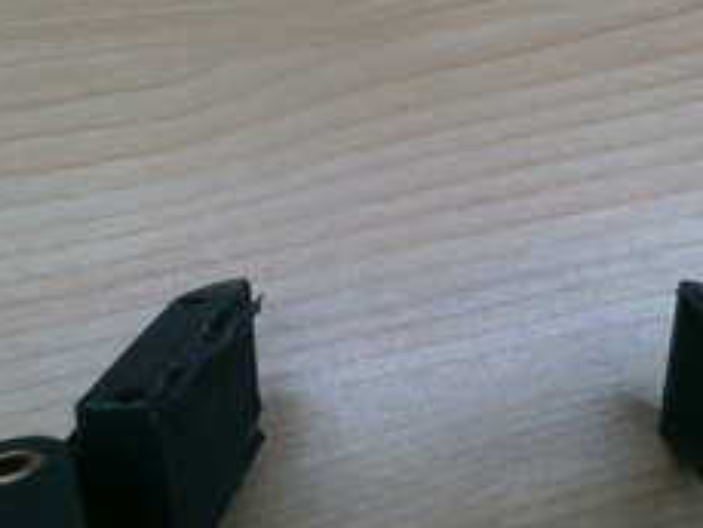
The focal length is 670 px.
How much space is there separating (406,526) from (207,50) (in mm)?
112

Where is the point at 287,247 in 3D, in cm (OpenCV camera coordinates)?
(-1.2, -0.3, 12.6)

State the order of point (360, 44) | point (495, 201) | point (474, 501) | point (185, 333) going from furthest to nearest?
point (360, 44) → point (495, 201) → point (474, 501) → point (185, 333)

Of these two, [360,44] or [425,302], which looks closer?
[425,302]

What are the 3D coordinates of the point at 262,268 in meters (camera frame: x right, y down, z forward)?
(-0.016, 0.001, 0.124)

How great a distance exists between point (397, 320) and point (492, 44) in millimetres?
73

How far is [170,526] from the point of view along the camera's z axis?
0.07 metres

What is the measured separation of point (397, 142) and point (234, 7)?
57 millimetres

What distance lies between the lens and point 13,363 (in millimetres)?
117

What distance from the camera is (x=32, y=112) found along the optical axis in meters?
0.15

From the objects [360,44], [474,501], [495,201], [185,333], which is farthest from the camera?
[360,44]

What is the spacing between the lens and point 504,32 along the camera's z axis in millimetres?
153

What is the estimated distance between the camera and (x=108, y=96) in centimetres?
14.9

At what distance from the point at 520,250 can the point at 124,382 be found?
0.08 metres

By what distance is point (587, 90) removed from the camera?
0.14 meters

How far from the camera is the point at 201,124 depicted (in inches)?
5.64

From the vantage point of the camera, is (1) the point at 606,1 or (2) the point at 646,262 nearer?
(2) the point at 646,262

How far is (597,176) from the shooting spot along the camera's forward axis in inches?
5.13

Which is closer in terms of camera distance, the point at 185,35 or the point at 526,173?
the point at 526,173

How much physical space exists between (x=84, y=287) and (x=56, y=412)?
24mm

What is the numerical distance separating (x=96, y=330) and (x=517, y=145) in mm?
88

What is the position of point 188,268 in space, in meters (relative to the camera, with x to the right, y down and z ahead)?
(-0.030, 0.001, 0.125)

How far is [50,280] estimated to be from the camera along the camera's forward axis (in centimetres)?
12.5
